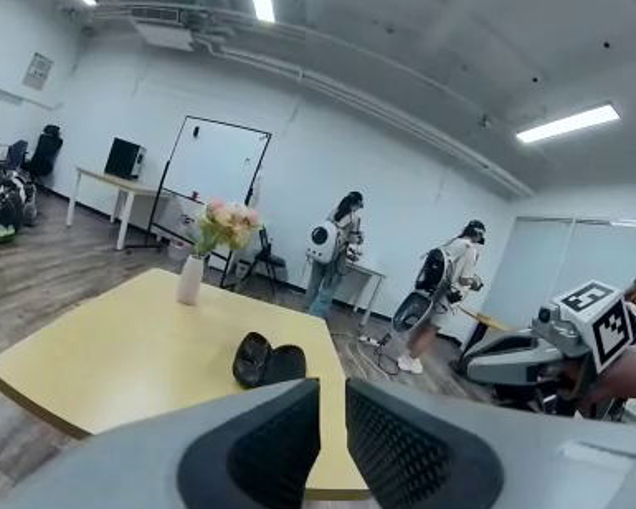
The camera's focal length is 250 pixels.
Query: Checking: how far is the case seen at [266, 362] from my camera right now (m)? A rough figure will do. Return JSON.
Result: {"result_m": 0.50}
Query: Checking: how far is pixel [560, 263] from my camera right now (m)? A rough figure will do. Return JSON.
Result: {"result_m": 2.65}
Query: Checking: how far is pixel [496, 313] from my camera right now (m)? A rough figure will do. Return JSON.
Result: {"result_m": 3.60}
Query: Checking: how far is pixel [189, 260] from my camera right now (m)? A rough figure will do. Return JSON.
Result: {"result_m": 0.64}
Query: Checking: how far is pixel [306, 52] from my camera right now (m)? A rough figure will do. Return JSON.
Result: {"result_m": 3.21}
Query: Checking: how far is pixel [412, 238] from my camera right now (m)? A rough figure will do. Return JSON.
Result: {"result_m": 3.93}
